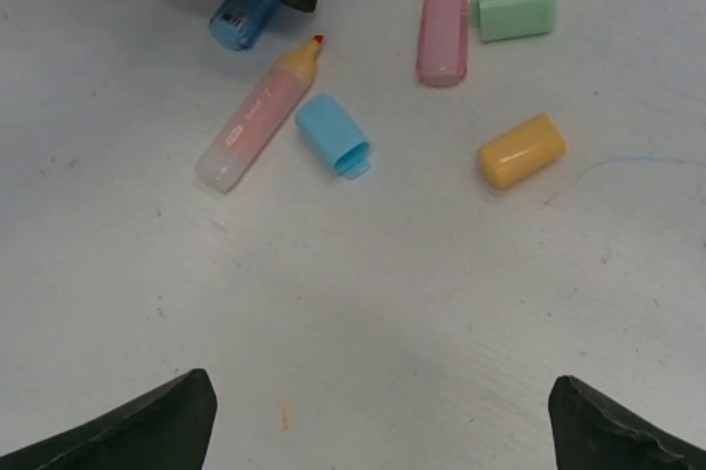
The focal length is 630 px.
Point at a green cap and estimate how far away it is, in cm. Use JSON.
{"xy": [511, 13], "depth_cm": 32.8}
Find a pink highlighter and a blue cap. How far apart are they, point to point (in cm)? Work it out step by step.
Pink highlighter: at (444, 16), depth ≈ 33.7 cm
Blue cap: at (336, 137), depth ≈ 32.1 cm
Difference in the image plane ≈ 9.0 cm
Depth difference = 33.7 - 32.1 = 1.6 cm
Straight-line distance = sqrt(difference in the image plane^2 + depth difference^2) = sqrt(9.0^2 + 1.6^2) = 9.1 cm
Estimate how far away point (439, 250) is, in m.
0.32
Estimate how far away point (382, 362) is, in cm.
30.4
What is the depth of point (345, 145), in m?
0.32
